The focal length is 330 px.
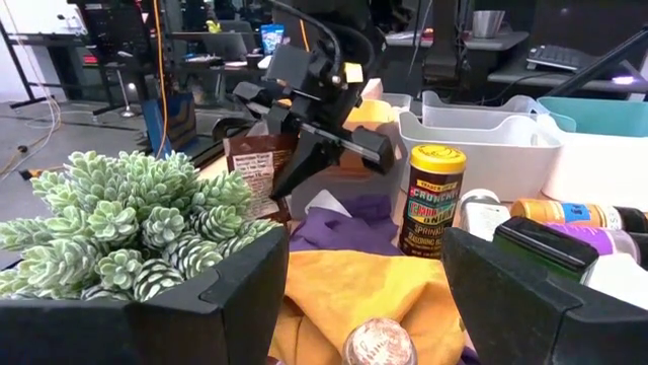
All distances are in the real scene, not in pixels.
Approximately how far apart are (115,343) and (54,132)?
4255mm

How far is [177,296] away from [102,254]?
0.124 metres

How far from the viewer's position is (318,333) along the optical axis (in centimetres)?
21.7

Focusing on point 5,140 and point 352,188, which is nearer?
point 352,188

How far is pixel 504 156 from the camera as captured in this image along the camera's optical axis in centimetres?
40.1

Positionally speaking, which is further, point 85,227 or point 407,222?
point 407,222

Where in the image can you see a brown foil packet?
(259, 169)

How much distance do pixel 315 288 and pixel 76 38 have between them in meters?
4.033

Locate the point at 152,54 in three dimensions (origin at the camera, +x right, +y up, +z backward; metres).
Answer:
(-1.152, 0.868, -2.145)

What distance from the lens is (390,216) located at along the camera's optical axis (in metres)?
0.384

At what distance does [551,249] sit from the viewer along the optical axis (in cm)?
21.9

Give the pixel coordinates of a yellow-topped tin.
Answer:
[430, 199]

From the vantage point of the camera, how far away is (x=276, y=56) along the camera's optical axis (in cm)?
28.4

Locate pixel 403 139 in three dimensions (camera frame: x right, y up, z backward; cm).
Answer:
(9.7, 5.9, -41.4)

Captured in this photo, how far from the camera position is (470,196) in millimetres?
368

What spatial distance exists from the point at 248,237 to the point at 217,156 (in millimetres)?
417

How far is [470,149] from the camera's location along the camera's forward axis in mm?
402

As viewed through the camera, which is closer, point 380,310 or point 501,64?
point 380,310

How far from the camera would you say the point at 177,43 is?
251.9cm
